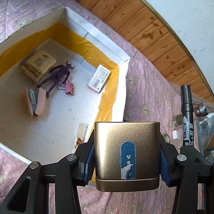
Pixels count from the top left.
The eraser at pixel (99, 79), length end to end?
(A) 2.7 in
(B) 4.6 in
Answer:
(A) 2.7 in
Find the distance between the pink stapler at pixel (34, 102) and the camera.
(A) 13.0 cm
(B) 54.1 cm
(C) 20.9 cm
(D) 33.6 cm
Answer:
(C) 20.9 cm
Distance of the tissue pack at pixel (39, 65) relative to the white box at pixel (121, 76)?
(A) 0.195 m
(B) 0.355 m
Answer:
(A) 0.195 m
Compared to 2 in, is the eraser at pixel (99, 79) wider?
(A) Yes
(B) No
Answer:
(B) No
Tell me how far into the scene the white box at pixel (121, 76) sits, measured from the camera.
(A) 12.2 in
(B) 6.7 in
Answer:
(A) 12.2 in
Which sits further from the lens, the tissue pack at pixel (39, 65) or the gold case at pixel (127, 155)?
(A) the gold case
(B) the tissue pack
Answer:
(B) the tissue pack
